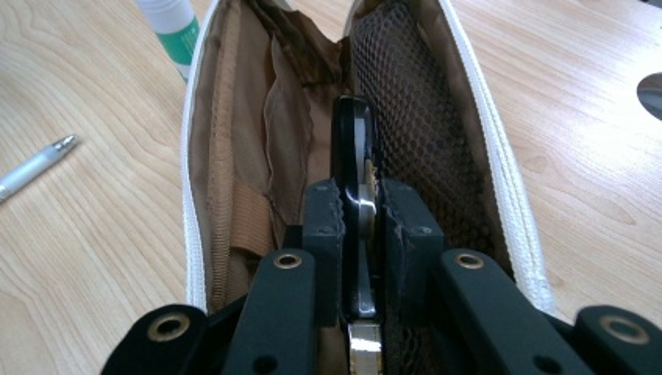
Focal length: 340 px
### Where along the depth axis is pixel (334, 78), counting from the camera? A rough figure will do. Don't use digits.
two hundred thirty-three millimetres

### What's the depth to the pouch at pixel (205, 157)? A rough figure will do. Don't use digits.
one hundred five millimetres

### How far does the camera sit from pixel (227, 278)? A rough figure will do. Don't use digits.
seventy-eight millimetres

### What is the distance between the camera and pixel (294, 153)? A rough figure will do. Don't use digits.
one hundred eighty-seven millimetres

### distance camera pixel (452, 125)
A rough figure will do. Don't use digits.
one hundred twenty-nine millimetres

